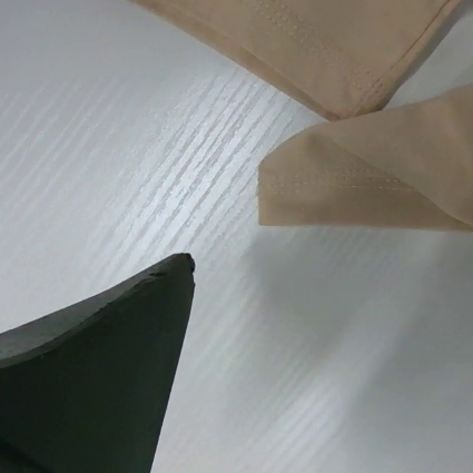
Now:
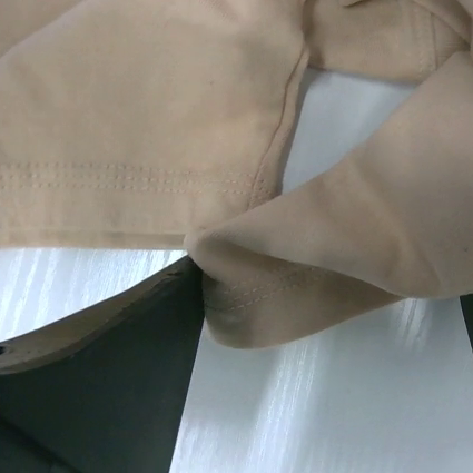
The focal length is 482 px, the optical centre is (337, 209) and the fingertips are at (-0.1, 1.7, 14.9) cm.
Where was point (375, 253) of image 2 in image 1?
[443, 177]
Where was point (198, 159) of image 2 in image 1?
[343, 34]
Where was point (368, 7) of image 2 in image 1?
out of view
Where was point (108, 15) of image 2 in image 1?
out of view
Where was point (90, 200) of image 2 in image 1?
[246, 19]
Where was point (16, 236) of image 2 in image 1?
[177, 14]
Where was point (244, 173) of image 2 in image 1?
[371, 72]
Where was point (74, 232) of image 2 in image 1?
[221, 35]
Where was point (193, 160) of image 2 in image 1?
[338, 32]
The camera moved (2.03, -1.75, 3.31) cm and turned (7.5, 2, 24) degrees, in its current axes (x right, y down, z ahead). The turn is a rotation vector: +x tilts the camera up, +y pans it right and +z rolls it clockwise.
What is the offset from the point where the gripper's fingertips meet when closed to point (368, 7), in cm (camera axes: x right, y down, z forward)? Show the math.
Match in image 1: out of view, so can't triangulate
Estimated depth ≈ 14.2 cm
Right of the camera = (x − centre x) × depth ÷ focal length = (368 − 337) × 14.2 ÷ 482 = 0.9 cm
Down from the camera = (y − centre y) × depth ÷ focal length = (7 − 209) × 14.2 ÷ 482 = -6.0 cm
Offset = (right, down, depth) − fingertips = (0.9, -6.0, 14.2) − (-0.1, 1.7, 14.9) = (1.0, -7.7, -0.7) cm
Between the fingers? no
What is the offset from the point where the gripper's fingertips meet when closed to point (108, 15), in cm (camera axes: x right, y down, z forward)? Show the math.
Match in image 1: out of view, so can't triangulate
Estimated depth ≈ 13.4 cm
Right of the camera = (x − centre x) × depth ÷ focal length = (108 − 337) × 13.4 ÷ 482 = -6.4 cm
Down from the camera = (y − centre y) × depth ÷ focal length = (15 − 209) × 13.4 ÷ 482 = -5.4 cm
Offset = (right, down, depth) − fingertips = (-6.4, -5.4, 13.4) − (-0.1, 1.7, 14.9) = (-6.3, -7.1, -1.5) cm
Between the fingers? no
